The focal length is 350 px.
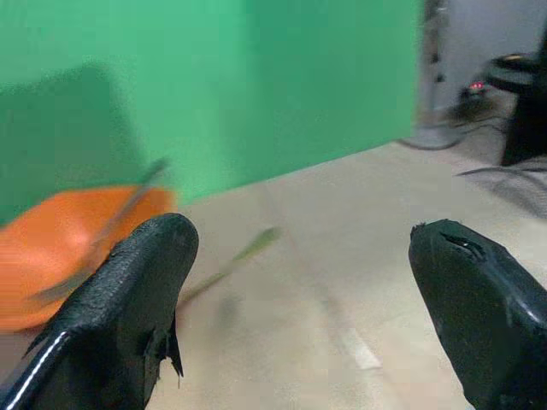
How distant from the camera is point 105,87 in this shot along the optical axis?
1.166 ft

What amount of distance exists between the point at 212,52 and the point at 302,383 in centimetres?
32.6

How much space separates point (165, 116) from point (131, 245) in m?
0.342

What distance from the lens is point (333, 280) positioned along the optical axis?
0.316 meters

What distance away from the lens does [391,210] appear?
0.395m

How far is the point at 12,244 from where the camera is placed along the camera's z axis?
0.349 m

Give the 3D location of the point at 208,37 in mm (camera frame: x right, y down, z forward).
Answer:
(-72, -174, 361)

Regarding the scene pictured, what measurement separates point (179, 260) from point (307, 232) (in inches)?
11.75

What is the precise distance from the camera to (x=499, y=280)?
0.067 meters

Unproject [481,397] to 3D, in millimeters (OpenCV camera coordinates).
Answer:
(42, 40, 72)

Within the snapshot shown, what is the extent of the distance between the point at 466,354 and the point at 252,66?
372 millimetres

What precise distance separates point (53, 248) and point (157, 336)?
36.3cm

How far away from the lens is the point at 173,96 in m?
0.379

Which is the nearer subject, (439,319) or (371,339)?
(439,319)

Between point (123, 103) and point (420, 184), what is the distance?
1.164ft

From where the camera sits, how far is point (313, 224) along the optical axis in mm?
391

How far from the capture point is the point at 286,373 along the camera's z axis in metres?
0.248

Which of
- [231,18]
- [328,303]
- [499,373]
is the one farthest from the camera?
[231,18]

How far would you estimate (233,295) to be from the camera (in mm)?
316

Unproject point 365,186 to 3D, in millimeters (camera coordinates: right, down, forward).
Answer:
(111, -22, 442)

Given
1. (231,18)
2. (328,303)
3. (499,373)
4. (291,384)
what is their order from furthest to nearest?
(231,18) → (328,303) → (291,384) → (499,373)

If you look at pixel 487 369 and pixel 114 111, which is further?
pixel 114 111

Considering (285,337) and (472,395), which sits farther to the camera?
(285,337)
